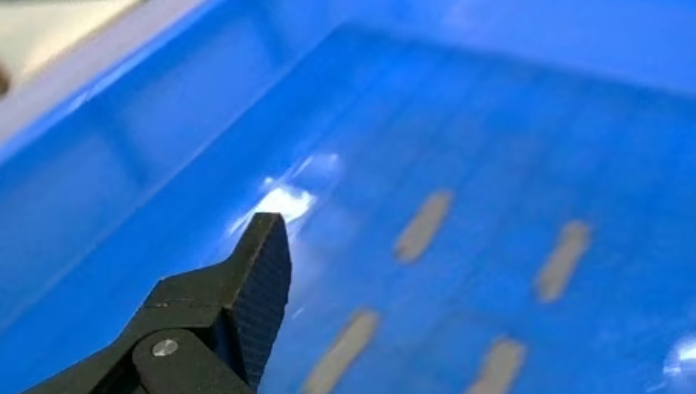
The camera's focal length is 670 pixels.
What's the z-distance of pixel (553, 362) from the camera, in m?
About 0.265m from the camera.
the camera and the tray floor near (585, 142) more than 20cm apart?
Yes
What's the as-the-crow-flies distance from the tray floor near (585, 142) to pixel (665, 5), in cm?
Best guess: 8.4cm.
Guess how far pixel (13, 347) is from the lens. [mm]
337mm from the camera.
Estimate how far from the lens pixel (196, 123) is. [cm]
41.5cm, roughly.
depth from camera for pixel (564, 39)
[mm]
It's roughly 384mm from the lens.
